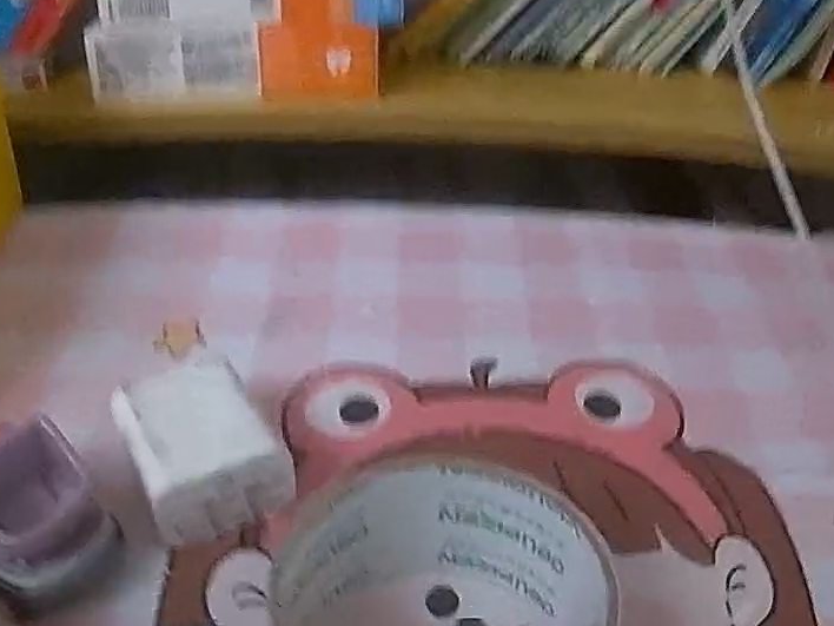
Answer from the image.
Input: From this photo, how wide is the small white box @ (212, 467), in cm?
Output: It measures about 4.1 centimetres.
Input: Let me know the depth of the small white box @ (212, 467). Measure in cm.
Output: Estimated at 25.2 centimetres.
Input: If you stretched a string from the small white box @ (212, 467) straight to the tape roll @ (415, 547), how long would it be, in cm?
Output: My estimate is 6.2 centimetres.
